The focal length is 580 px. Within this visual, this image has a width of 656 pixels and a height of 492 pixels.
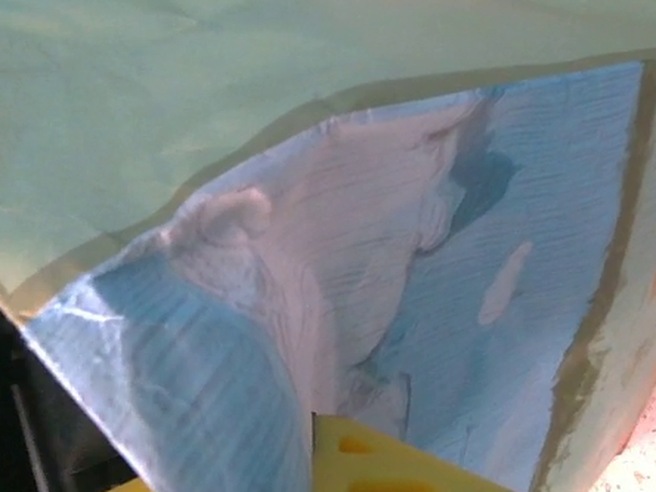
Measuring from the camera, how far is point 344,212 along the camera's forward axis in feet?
0.302

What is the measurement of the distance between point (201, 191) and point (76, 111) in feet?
0.090

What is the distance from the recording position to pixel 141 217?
0.200 feet

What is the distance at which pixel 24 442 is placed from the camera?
5.86 inches

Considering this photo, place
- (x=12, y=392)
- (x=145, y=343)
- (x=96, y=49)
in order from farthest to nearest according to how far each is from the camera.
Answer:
(x=12, y=392) → (x=96, y=49) → (x=145, y=343)

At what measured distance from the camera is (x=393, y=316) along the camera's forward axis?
0.113 meters

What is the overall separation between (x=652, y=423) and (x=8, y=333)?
0.294 m

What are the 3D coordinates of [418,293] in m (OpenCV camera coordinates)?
(0.018, 0.009, 0.115)

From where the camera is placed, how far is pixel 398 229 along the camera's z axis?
0.104 m

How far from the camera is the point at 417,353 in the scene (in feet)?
0.402

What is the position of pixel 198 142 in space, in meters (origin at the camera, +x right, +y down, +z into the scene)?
(-0.017, -0.014, 0.075)

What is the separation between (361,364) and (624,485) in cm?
26.0

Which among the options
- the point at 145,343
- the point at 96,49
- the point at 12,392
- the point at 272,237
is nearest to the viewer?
the point at 145,343

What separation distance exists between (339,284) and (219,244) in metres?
0.036

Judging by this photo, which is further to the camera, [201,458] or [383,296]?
[383,296]

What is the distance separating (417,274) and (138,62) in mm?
63

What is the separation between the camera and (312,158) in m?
0.080

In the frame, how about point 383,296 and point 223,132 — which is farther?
point 383,296

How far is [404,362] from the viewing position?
120 mm

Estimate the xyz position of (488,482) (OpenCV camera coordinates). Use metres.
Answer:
(0.019, 0.028, 0.071)

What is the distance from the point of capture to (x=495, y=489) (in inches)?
2.70

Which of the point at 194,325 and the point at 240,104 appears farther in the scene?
the point at 240,104

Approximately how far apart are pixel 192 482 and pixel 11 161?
0.142 feet
